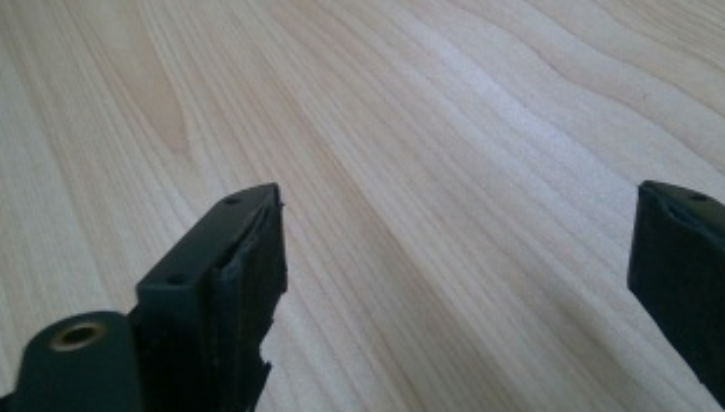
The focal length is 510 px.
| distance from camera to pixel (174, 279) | 6.8 centimetres |
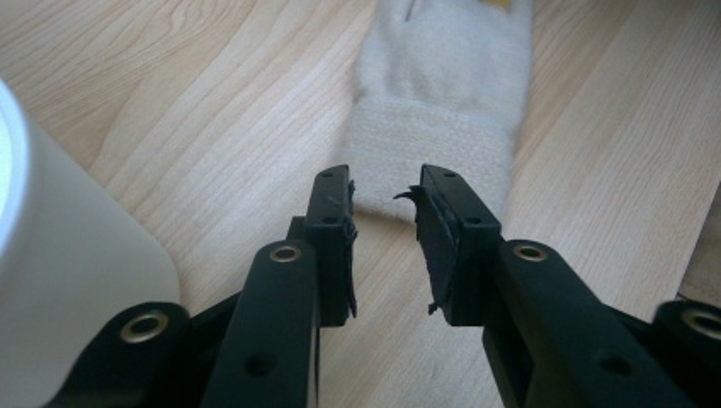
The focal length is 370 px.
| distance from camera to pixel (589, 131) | 19.4 centimetres |
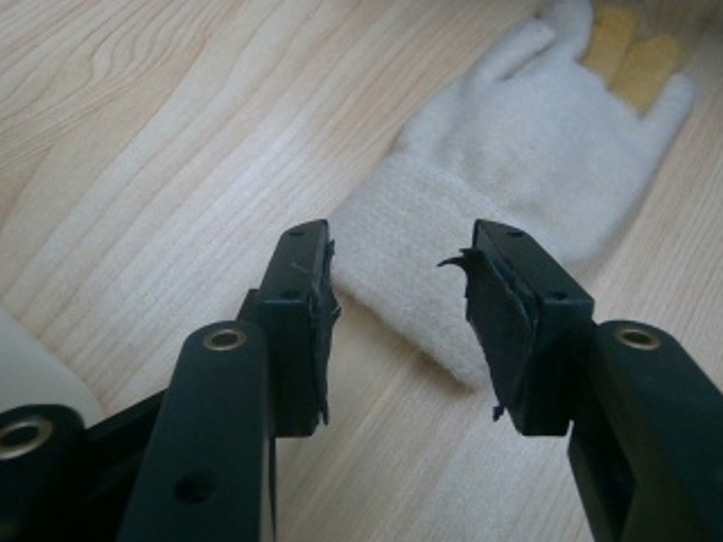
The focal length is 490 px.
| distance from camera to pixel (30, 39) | 20.2 centimetres |
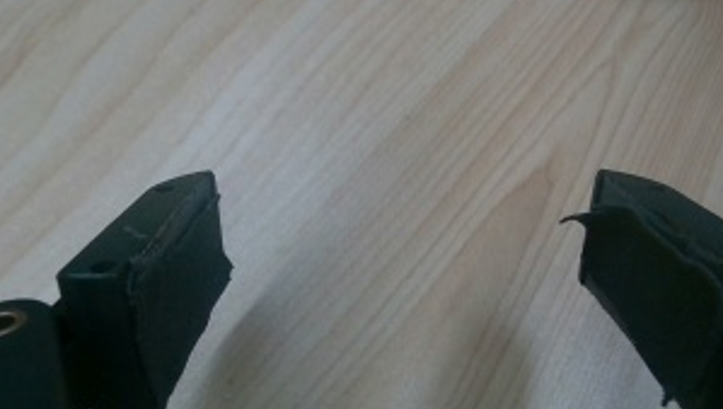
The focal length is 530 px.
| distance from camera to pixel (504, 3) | 17.7 centimetres |
